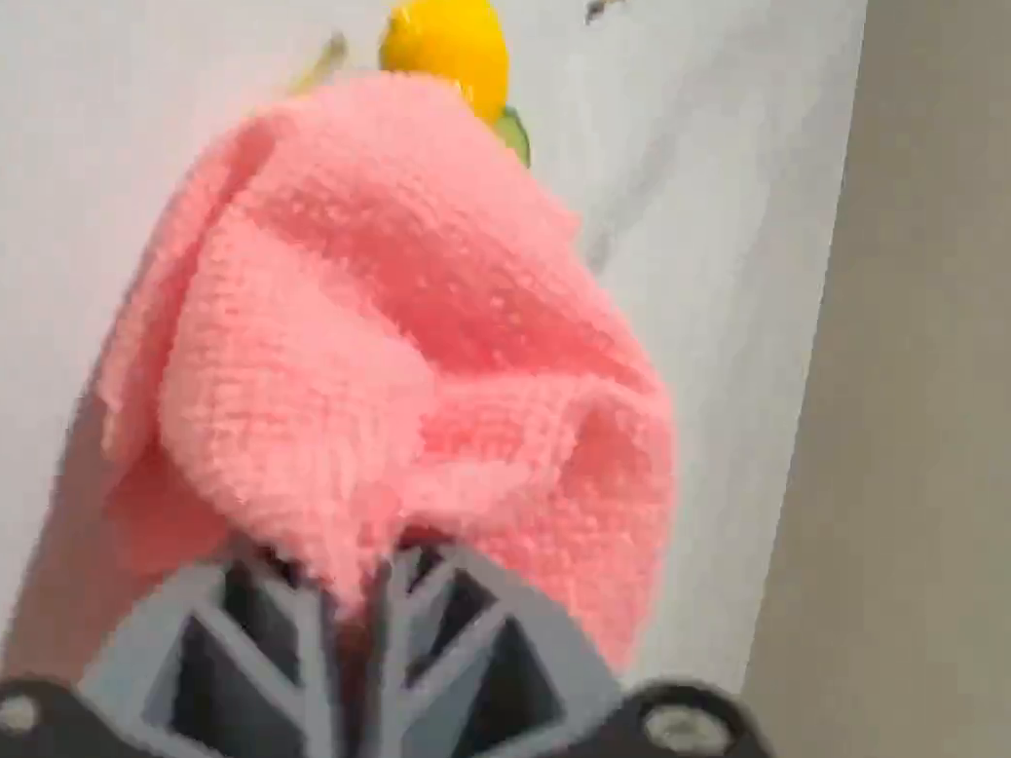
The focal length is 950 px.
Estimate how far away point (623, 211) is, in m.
0.28
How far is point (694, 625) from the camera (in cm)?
53.0
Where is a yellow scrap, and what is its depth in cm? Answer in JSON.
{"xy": [445, 40], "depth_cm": 15.8}
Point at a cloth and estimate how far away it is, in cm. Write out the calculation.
Pixel: (391, 333)
Edges: (127, 298), (670, 402)
Size in the image = sqrt((670 - 127)^2 + (402 - 298)^2) = 553 px
True size: about 7.2 cm
Distance from the camera = focal length * true size / size in the image = 950 * 7.2 / 553 = 12.4 cm
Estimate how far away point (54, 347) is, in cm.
11.0
